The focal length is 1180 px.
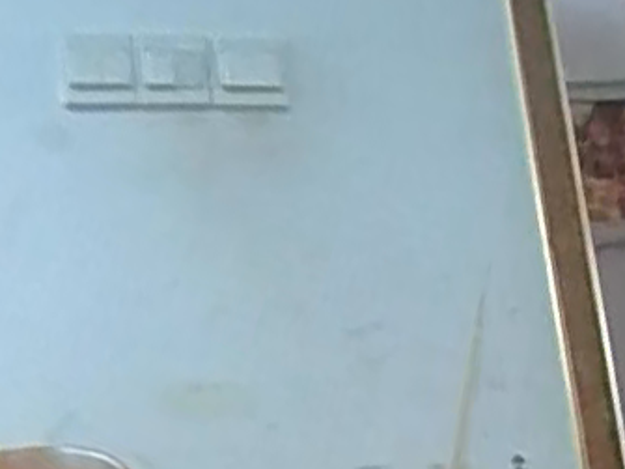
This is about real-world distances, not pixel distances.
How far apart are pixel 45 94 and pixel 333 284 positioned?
410 millimetres

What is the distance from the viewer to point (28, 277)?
1346 mm

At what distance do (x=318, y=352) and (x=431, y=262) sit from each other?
6.54 inches

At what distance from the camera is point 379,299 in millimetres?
1356

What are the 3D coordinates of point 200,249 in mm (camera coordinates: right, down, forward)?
(-129, 17, 1354)

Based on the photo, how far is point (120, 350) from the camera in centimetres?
132.0

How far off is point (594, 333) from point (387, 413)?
0.932 feet

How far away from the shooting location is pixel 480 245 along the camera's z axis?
1375 mm

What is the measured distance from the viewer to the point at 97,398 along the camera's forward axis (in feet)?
4.24

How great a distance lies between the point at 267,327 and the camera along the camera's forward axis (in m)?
1.34

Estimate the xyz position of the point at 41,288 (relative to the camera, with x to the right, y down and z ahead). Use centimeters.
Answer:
(-31.3, 6.3, 134.5)

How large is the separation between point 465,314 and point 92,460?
479 millimetres

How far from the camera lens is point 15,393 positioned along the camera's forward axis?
1295mm

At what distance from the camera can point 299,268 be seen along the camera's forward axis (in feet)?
4.43

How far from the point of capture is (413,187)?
1345 millimetres

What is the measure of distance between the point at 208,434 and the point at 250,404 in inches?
2.27

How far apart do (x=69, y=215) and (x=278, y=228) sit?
0.24 metres

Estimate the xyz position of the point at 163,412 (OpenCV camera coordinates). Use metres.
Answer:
(-0.166, 0.197, 1.295)
